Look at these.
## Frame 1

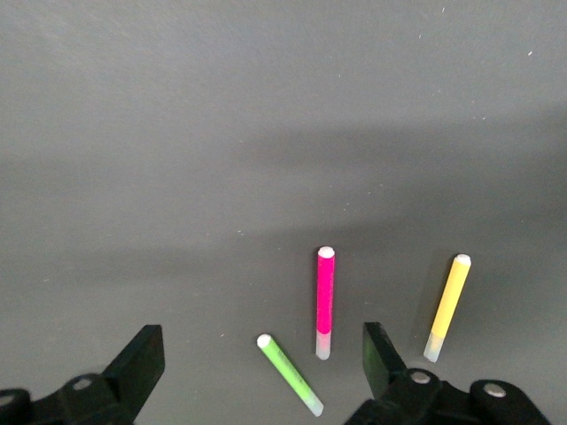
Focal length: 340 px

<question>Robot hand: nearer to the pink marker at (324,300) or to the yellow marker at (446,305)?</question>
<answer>The pink marker</answer>
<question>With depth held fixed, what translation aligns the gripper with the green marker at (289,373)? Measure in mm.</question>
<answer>13 mm right, 128 mm down</answer>
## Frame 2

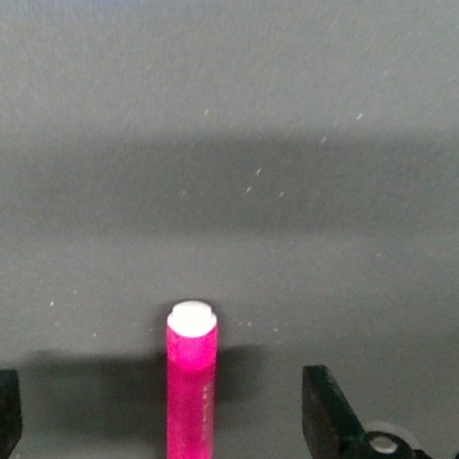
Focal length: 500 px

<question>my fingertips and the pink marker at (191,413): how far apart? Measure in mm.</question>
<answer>12 mm</answer>
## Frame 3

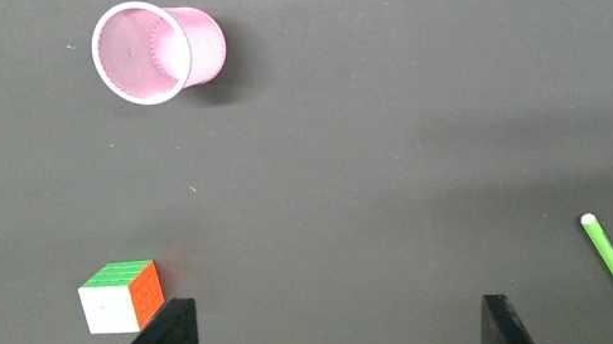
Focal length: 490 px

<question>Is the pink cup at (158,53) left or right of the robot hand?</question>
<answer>Left</answer>
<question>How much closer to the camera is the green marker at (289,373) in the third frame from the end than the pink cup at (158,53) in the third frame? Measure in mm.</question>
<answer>137 mm</answer>
